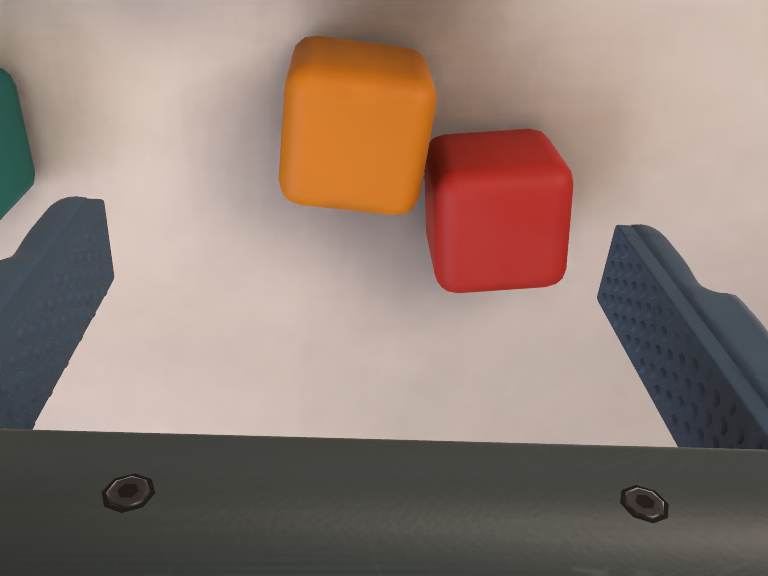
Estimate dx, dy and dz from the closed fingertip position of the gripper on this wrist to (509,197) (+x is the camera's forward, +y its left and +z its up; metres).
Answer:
(0.077, -0.046, 0.022)

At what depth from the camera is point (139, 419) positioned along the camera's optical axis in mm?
344

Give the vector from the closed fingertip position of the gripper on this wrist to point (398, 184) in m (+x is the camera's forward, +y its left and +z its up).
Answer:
(0.073, -0.009, 0.025)

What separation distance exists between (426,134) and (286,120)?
44mm

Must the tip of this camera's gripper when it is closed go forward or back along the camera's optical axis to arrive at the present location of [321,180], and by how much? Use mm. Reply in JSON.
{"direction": "forward", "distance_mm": 72}

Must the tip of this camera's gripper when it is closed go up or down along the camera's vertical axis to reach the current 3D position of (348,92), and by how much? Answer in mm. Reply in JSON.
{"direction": "up", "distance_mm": 51}

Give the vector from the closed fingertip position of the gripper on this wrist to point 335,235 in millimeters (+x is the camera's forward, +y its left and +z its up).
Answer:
(135, 15, 13)

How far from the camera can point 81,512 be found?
67 millimetres

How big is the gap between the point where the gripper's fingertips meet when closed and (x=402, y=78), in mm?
83

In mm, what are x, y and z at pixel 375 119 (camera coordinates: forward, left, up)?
(225, 3, 52)

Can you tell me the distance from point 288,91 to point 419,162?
4.7cm

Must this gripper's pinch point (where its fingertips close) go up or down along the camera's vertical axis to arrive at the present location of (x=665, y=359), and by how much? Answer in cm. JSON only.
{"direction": "down", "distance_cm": 2.2}

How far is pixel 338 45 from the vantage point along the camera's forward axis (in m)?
0.242

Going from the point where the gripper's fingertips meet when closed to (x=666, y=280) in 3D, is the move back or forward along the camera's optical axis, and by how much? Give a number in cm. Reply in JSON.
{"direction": "back", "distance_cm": 2.3}

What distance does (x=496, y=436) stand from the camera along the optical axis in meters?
0.359

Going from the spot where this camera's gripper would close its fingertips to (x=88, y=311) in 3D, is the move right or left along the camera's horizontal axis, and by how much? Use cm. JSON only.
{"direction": "left", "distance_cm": 5.5}

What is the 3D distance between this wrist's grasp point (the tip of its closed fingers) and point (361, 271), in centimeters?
14.4

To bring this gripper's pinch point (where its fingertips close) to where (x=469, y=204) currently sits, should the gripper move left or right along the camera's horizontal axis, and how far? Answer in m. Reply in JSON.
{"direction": "right", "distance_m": 0.033}

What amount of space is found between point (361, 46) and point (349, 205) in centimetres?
5.4

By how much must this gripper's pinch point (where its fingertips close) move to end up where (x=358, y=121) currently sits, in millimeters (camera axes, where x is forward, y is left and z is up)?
(61, 3, 43)
